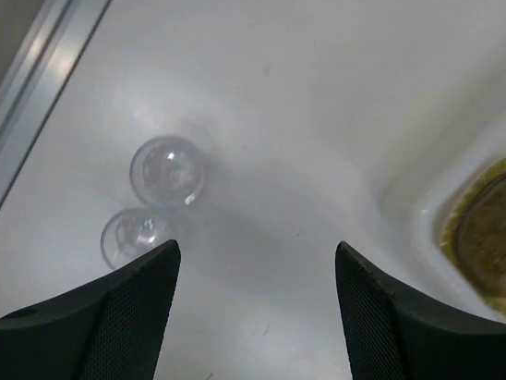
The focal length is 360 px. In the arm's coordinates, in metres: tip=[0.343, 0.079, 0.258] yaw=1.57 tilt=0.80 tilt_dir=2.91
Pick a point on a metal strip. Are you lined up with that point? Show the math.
Metal strip: pixel (18, 114)
Where the gripper would land if lowered straight down: (210, 196)
Error right in the image ≈ -0.181 m
Error up in the image ≈ 0.080 m
Image right, in the arm's axes = (cos(yaw), sin(yaw)) = (cos(1.57), sin(1.57)) = (0.001, 1.000)
Image up, in the arm's axes = (-sin(yaw), cos(yaw)) = (-1.000, 0.001)
Move = error right × image right + error up × image up = -0.181 × (0.001, 1.000) + 0.080 × (-1.000, 0.001) = (-0.080, -0.181) m
Goal = tip + move = (0.343, 0.079) + (-0.080, -0.181) = (0.263, -0.102) m
Distance to move = √((-0.080)² + (-0.181)²) = 0.198 m
Lined up (within 0.02 m)? 0.198 ≥ 0.02, so no
